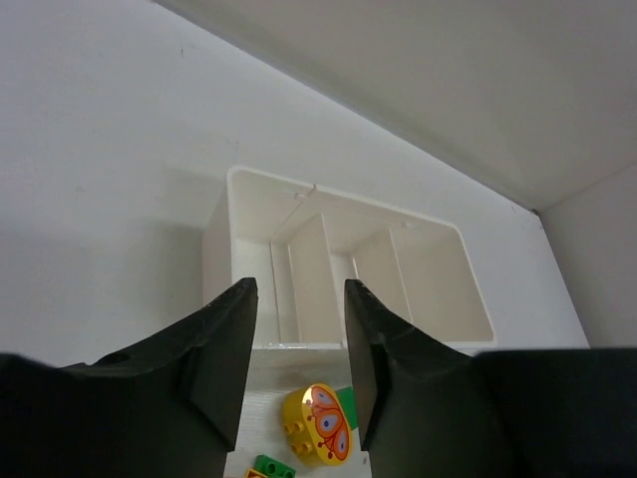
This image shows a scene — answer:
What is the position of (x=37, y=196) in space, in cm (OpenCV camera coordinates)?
(-21.4, -3.3, 29.5)

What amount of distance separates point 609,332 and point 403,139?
1.776ft

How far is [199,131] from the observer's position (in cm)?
41.9

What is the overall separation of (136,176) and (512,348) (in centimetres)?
54.4

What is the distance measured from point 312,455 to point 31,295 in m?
0.232

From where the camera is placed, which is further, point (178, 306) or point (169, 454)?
point (178, 306)

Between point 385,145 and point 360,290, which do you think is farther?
point 385,145

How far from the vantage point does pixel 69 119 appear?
34.0cm

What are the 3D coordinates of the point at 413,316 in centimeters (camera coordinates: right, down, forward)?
(11.3, 9.3, 46.5)

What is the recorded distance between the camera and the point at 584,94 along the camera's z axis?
2.089ft

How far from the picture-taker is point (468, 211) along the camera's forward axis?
68.6 cm

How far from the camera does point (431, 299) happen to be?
0.448 m

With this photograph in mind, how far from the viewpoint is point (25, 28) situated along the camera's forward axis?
1.176 feet

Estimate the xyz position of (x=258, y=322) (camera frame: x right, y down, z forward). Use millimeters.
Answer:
(-54, 75, 348)

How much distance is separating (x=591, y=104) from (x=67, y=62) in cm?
76.0

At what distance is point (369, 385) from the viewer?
97 mm

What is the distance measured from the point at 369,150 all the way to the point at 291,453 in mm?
428

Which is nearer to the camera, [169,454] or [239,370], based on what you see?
[169,454]

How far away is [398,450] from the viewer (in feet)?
0.231

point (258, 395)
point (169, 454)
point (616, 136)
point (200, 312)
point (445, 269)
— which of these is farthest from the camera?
point (616, 136)

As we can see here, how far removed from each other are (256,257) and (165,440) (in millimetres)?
319

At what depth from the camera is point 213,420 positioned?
0.092 m

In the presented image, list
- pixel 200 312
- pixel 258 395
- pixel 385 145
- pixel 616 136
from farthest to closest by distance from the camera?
pixel 616 136, pixel 385 145, pixel 258 395, pixel 200 312
